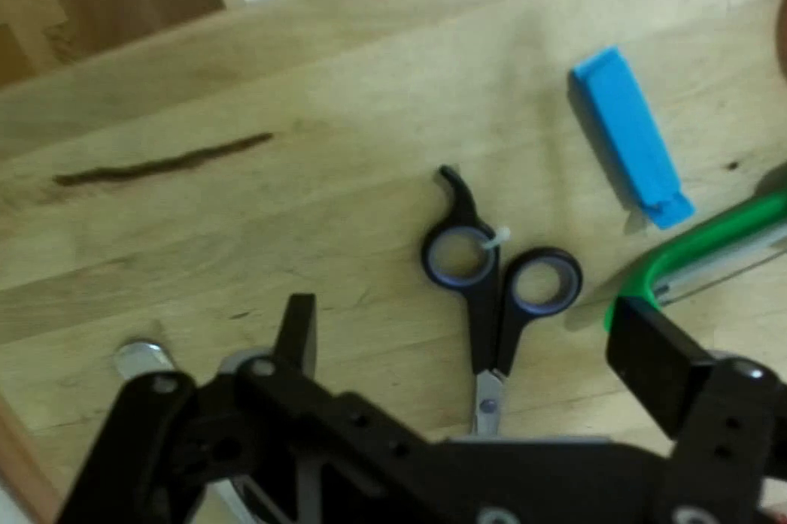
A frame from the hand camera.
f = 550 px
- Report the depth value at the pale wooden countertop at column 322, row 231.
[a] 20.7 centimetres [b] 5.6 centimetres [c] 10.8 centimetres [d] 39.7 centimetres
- [a] 20.7 centimetres
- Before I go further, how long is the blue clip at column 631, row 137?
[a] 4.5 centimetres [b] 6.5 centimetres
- [b] 6.5 centimetres
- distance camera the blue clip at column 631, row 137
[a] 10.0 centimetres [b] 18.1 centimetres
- [b] 18.1 centimetres
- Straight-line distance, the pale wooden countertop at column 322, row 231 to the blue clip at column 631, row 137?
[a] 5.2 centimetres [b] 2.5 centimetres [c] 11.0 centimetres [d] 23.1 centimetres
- [c] 11.0 centimetres
